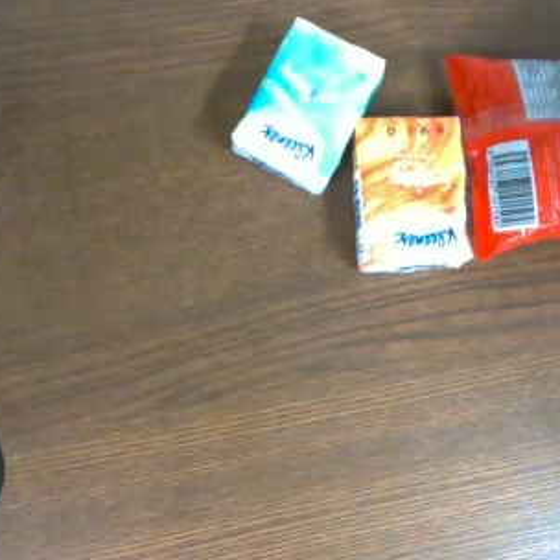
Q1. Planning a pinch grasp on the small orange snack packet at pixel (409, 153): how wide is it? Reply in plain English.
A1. From the image, the width of the small orange snack packet at pixel (409, 153) is estimated at 5.4 centimeters.

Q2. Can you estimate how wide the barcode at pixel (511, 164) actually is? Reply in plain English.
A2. To grasp the barcode at pixel (511, 164), the gripper must open about 2.1 centimeters.

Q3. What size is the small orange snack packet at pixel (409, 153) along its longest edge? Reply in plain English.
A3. The overall length of the small orange snack packet at pixel (409, 153) works out to 7.6 centimeters.

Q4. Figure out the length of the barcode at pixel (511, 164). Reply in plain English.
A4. In the real world, the longest dimension of the barcode at pixel (511, 164) is about 4.3 centimeters.

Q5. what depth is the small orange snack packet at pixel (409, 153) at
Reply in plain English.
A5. The small orange snack packet at pixel (409, 153) appears at a camera distance of 29.4 centimeters.

